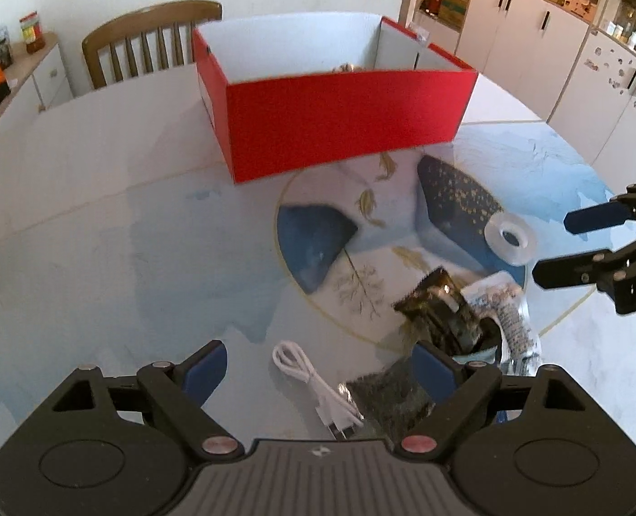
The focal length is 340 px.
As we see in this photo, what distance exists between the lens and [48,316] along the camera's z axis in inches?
8.62

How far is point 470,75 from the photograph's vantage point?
30.8cm

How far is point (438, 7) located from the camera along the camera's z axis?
215.0cm

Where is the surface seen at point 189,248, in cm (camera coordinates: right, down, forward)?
(-10.8, -0.8, 27.1)

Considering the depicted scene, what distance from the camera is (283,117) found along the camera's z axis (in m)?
0.275

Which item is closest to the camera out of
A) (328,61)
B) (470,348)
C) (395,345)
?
(470,348)

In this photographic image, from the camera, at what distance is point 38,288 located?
9.14 inches

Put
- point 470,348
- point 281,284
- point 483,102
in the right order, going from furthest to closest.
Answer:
point 483,102 > point 281,284 > point 470,348

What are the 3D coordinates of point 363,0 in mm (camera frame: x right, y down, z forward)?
(174, -1004, 1032)

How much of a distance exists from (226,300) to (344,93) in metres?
0.203

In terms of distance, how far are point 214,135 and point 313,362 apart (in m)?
0.283

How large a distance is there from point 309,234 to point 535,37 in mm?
2355

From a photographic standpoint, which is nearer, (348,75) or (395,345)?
(395,345)

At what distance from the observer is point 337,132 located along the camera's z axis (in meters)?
0.315

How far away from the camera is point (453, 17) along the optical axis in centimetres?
207.0

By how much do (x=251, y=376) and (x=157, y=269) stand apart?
12.0cm

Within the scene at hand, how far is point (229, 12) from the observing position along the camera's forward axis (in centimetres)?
90.9

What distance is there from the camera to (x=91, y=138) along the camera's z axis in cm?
36.1

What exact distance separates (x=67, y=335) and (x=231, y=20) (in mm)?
401

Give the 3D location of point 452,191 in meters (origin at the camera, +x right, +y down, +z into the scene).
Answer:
(0.145, -0.073, 0.342)

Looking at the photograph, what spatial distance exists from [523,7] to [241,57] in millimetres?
2290

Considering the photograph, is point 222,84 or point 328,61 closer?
point 222,84

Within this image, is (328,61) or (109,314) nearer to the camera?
(109,314)
